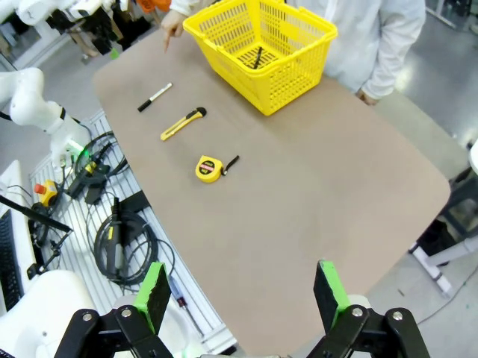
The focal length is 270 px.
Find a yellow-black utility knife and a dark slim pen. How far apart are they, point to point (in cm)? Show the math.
Yellow-black utility knife: pixel (184, 123), depth ≈ 71.5 cm
Dark slim pen: pixel (258, 55), depth ≈ 77.6 cm
Offset across the image ≈ 31.5 cm
Depth offset = 77.6 - 71.5 = 6.1 cm
Straight-line distance = sqrt(offset across the image^2 + depth offset^2) = sqrt(31.5^2 + 6.1^2) = 32.1 cm
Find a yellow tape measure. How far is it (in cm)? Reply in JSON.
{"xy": [209, 168], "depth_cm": 62.4}
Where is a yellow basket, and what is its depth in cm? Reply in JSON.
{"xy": [299, 55], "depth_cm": 51.0}
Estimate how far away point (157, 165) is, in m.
0.68
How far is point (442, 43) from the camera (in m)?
1.87
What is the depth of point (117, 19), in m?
2.17
